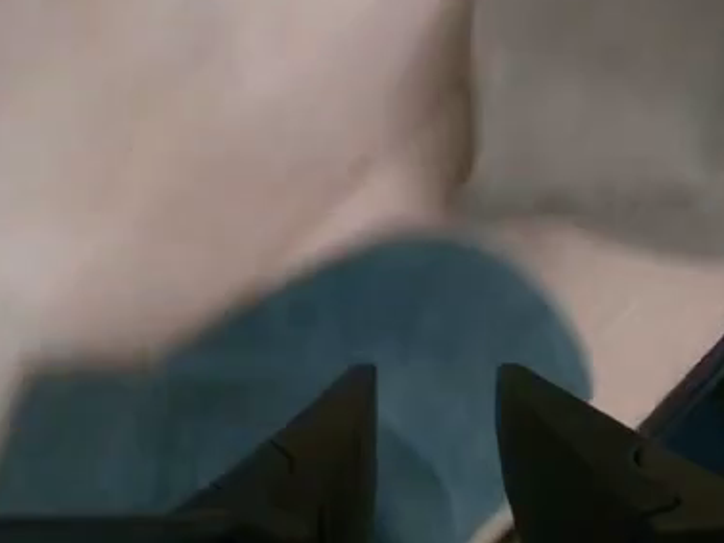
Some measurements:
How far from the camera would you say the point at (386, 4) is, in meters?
Roughly 0.226 m.

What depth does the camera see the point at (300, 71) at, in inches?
Maybe 8.7 in.

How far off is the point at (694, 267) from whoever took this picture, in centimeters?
Looks like 32.3 cm.

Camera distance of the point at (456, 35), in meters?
It's about 0.239 m away.

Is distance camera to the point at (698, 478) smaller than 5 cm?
No

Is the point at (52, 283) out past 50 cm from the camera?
No

